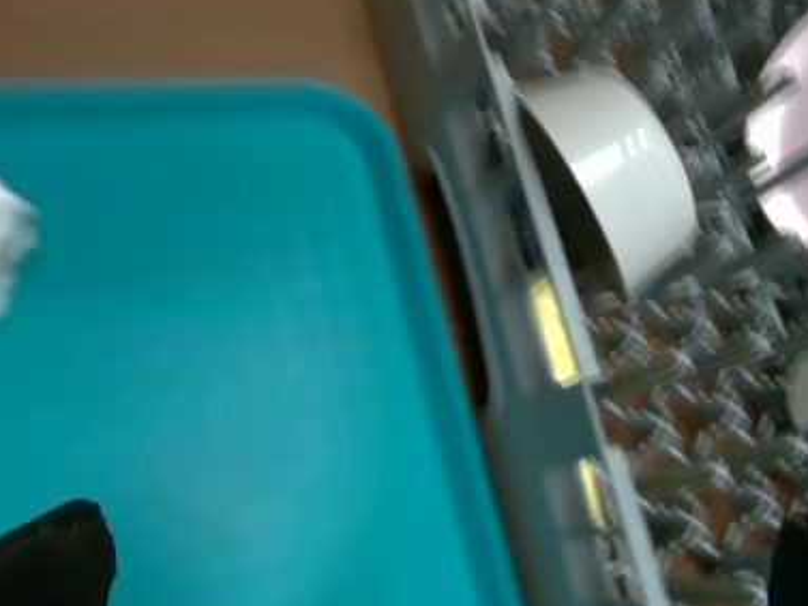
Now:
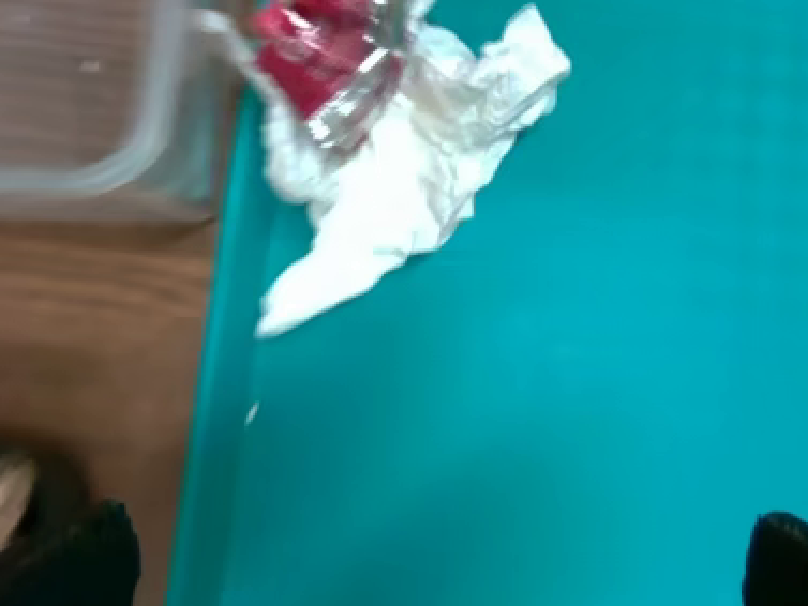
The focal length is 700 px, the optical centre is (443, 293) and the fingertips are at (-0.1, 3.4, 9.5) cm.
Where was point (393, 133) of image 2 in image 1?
out of view
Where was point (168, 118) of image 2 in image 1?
out of view
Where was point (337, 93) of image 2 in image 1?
out of view
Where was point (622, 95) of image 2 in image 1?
[96, 221]
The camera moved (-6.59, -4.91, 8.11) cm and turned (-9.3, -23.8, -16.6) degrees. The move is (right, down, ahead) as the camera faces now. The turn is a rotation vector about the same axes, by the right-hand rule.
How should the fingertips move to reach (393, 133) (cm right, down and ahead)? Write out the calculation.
Same point in image 1: out of view, so can't triangulate
Depth by eye ≈ 23.9 cm
Right of the camera = (x - centre x) · depth / focal length = (393 - 443) · 23.9 / 700 = -1.7 cm
Down from the camera = (y - centre y) · depth / focal length = (133 - 293) · 23.9 / 700 = -5.5 cm
Offset = (right, down, depth) - fingertips = (-1.7, -5.5, 23.9) - (-0.1, 3.4, 9.5) = (-1.6, -8.9, 14.4) cm
Is that point where the fingertips would close? no
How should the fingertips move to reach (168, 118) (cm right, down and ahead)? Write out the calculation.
Same point in image 1: out of view, so can't triangulate
Depth by eye ≈ 17.5 cm
Right of the camera = (x - centre x) · depth / focal length = (168 - 443) · 17.5 / 700 = -6.9 cm
Down from the camera = (y - centre y) · depth / focal length = (118 - 293) · 17.5 / 700 = -4.4 cm
Offset = (right, down, depth) - fingertips = (-6.9, -4.4, 17.5) - (-0.1, 3.4, 9.5) = (-6.8, -7.8, 8.0) cm
Is that point where the fingertips would close? no
